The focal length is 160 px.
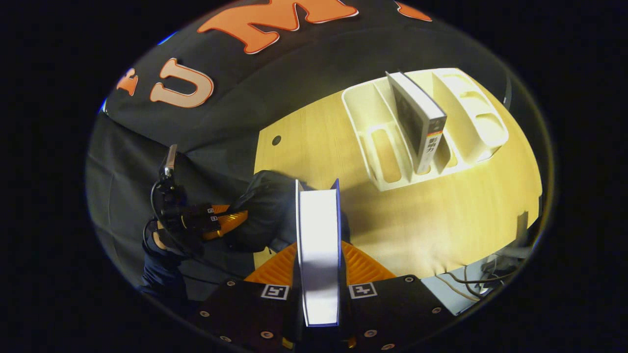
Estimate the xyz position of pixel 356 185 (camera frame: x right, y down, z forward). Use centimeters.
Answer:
(11.8, 1.4, 43.9)

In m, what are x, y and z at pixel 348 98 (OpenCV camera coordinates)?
(0.077, -0.220, 0.318)

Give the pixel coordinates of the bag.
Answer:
[267,210]

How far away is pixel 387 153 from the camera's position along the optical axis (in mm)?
409

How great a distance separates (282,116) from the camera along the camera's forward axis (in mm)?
693

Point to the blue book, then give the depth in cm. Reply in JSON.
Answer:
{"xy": [319, 255], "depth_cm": 11.6}

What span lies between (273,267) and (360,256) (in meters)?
0.068

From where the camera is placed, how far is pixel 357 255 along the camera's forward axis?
0.364 feet

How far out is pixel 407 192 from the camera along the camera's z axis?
1.162 feet

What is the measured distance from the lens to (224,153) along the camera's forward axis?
836mm

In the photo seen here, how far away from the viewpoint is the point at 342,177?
470mm

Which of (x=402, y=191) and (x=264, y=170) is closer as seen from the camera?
(x=402, y=191)

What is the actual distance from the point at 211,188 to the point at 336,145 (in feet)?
2.738

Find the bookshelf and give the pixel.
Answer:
(461,98)

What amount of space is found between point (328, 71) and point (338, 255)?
0.598 metres

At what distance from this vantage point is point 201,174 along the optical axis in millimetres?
793

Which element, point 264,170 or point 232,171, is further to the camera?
point 232,171

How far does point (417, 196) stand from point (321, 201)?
0.329 m

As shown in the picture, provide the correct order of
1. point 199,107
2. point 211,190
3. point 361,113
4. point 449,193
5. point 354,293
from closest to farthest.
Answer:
point 354,293
point 449,193
point 361,113
point 199,107
point 211,190

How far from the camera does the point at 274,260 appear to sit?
0.350 ft
